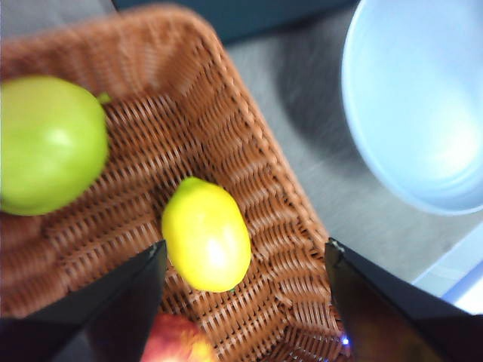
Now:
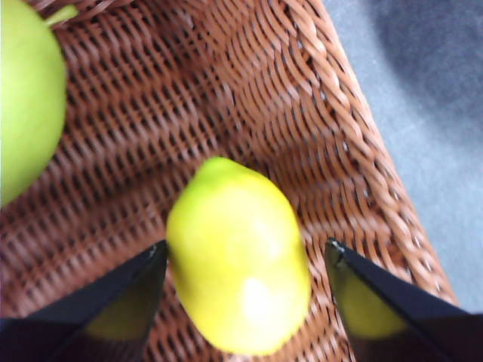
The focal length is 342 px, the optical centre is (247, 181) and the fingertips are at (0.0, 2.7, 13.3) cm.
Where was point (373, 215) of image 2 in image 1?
[288, 208]
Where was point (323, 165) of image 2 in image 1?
[258, 182]
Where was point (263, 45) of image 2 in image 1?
[219, 117]
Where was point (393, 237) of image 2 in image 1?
[299, 218]
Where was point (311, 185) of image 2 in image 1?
[252, 195]
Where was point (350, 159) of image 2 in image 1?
[272, 176]
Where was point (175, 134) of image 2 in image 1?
[167, 169]
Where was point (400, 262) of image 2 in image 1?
[305, 233]
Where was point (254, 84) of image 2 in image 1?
[215, 139]
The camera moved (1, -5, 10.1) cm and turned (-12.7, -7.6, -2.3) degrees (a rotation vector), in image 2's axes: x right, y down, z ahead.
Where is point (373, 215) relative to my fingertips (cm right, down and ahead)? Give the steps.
Same point in image 1: (288, 208)
Lens distortion: small
Without the rotation = (288, 208) rotated by (12.7, 7.6, 2.3) degrees = (336, 134)
Parallax in y = 134 − 215 = -81 px
Pixels from centre = 134 − 181 = -47 px
Depth = (focal length × move down − pixels from centre × move ahead) / parallax = (342 × (-5) − (-47) × 10.1) / (-81) = (-1710 − (-474.7)) / (-81) = -1235.3 / (-81) = 15.3 cm
Right of the camera = (x − centre x) × depth / focal length = (373 − 247) × 15.3 / 342 = 5.6 cm
Down from the camera = (y − centre y) × depth / focal length = (215 − 181) × 15.3 / 342 = 1.5 cm
Offset = (right, down, depth) − fingertips = (5.6, 1.5, 15.3) − (0.0, 2.7, 13.3) = (5.6, -1.2, 2.0) cm
Between the fingers? no
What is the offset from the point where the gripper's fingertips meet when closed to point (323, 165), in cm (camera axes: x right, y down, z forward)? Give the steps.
Same point in image 1: (258, 182)
Lens distortion: small
Without the rotation = (258, 182) rotated by (12.7, 7.6, 2.3) degrees = (306, 106)
Parallax in y = 106 − 165 = -59 px
Pixels from centre = 106 − 181 = -75 px
Depth = (focal length × move down − pixels from centre × move ahead) / parallax = (342 × (-5) − (-75) × 10.1) / (-59) = (-1710 − (-757.5)) / (-59) = -952.5 / (-59) = 16.1 cm
Right of the camera = (x − centre x) × depth / focal length = (323 − 247) × 16.1 / 342 = 3.6 cm
Down from the camera = (y − centre y) × depth / focal length = (165 − 181) × 16.1 / 342 = -0.8 cm
Offset = (right, down, depth) − fingertips = (3.6, -0.8, 16.1) − (0.0, 2.7, 13.3) = (3.6, -3.5, 2.8) cm
Between the fingers? no
